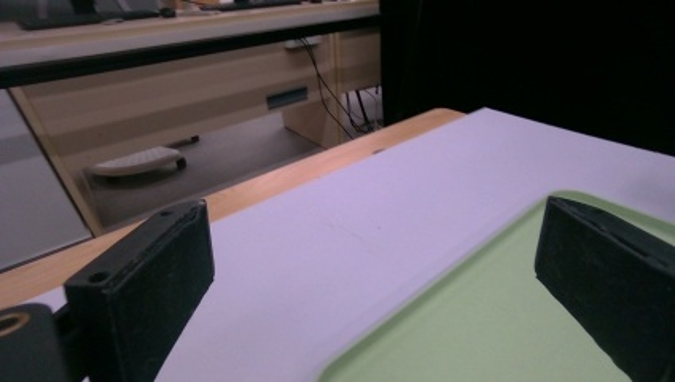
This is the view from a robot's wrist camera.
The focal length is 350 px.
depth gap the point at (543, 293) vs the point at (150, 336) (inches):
8.6
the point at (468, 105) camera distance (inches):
44.2
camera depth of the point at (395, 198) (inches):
16.3
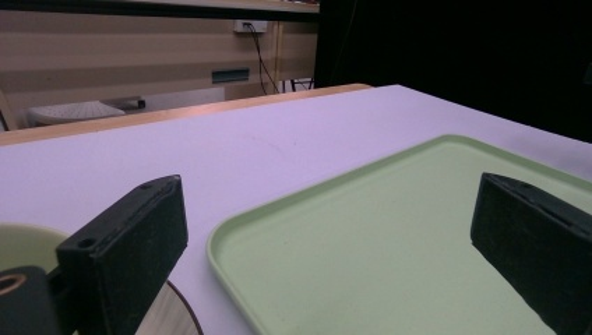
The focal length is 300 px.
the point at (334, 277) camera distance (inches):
7.5
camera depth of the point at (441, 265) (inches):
8.2
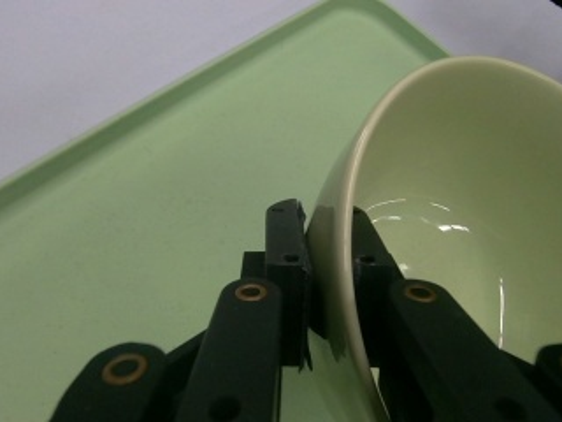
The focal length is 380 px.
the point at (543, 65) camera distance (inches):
12.4
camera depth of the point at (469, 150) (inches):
5.0
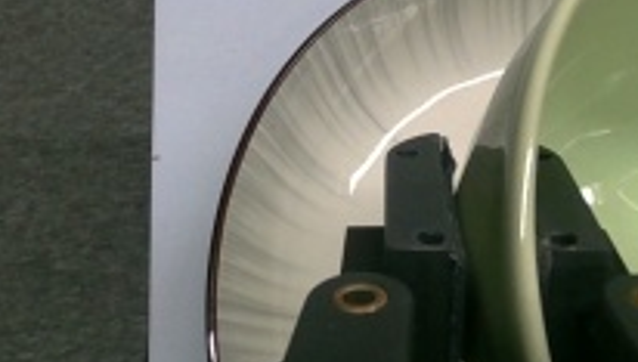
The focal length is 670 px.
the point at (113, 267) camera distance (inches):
32.1
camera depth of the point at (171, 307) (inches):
6.0
